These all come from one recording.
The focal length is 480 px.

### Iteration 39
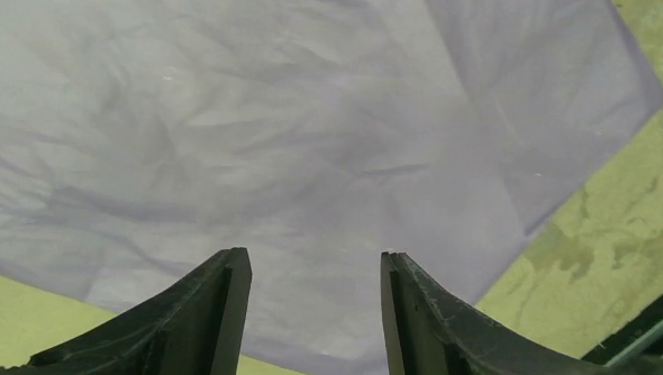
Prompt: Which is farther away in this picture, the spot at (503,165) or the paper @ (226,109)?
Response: the spot at (503,165)

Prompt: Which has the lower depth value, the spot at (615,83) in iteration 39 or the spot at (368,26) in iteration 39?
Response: the spot at (368,26) in iteration 39


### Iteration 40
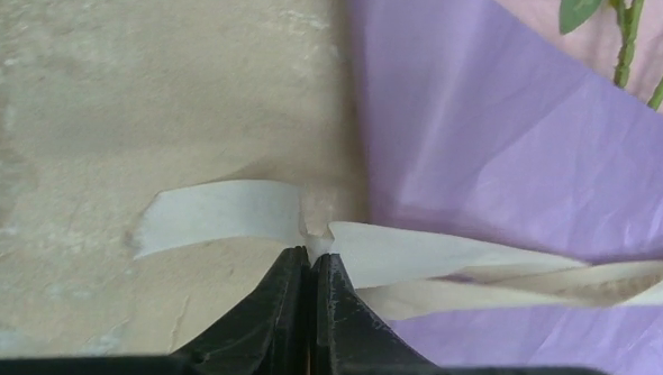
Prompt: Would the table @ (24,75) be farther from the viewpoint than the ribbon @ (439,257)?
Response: no

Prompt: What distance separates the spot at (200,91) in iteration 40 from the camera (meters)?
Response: roughly 0.182m

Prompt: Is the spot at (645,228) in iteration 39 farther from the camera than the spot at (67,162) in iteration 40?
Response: yes

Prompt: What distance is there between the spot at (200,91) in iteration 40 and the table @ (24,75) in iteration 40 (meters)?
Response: roughly 0.059m

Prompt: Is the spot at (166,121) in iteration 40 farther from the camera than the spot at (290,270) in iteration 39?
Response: no

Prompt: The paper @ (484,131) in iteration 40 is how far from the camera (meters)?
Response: roughly 0.201m

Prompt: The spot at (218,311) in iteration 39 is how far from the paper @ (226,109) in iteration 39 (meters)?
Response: roughly 0.096m

